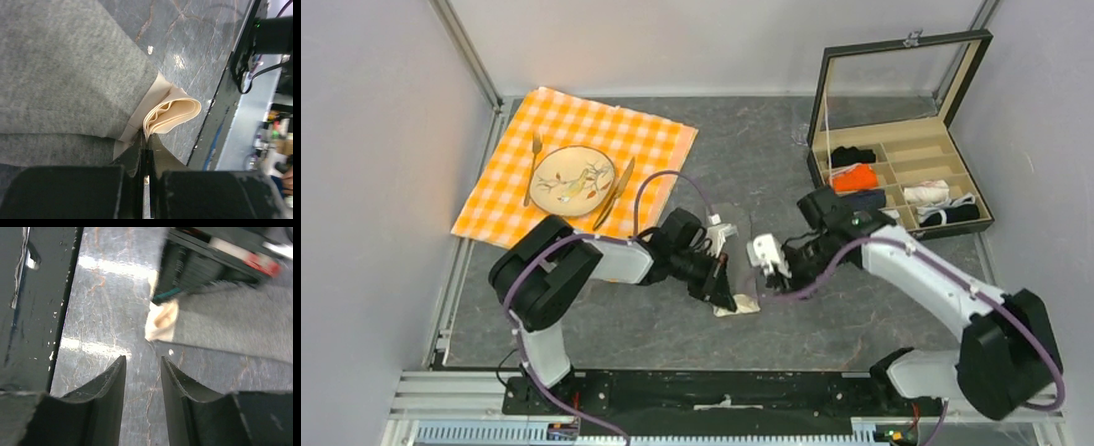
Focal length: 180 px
* **the grey cloth seen at (229, 318) forward separation from the gripper tips along the gripper's axis:** 3.6 inches
* **required lateral move for the grey cloth seen at (229, 318):** Right
